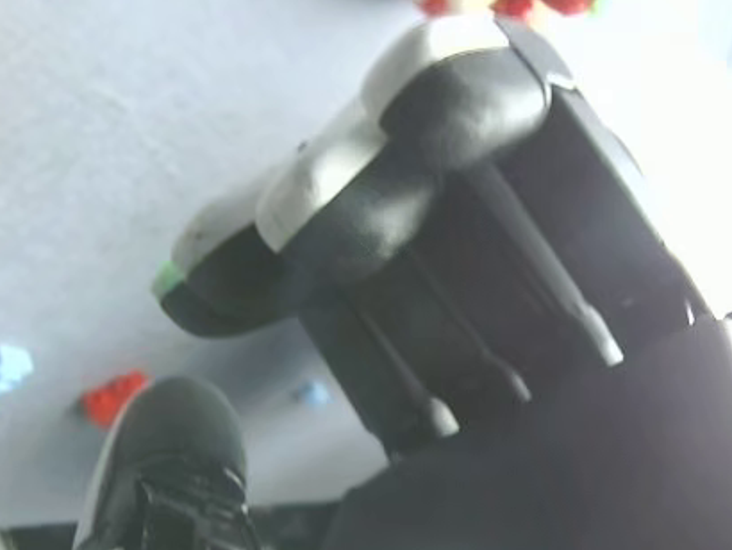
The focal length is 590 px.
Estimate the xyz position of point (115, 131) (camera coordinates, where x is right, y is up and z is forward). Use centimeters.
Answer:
(-8.6, 4.9, 22.2)

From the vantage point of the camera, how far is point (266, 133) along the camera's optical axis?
254 mm

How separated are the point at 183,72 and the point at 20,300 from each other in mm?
123

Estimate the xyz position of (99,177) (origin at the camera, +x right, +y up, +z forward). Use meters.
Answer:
(-0.096, 0.035, 0.234)

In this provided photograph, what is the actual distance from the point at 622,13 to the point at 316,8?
6.01 inches

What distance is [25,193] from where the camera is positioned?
0.224 metres

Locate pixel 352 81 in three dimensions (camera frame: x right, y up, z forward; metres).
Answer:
(-0.005, 0.080, 0.254)

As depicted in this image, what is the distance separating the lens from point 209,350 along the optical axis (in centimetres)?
36.5

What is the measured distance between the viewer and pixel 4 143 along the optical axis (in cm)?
20.7

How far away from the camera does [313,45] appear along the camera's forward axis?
0.758ft

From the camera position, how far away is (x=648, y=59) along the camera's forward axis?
0.264m

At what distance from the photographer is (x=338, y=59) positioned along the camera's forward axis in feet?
0.793

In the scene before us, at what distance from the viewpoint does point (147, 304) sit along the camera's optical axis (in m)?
0.303

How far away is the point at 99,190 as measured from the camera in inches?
9.35
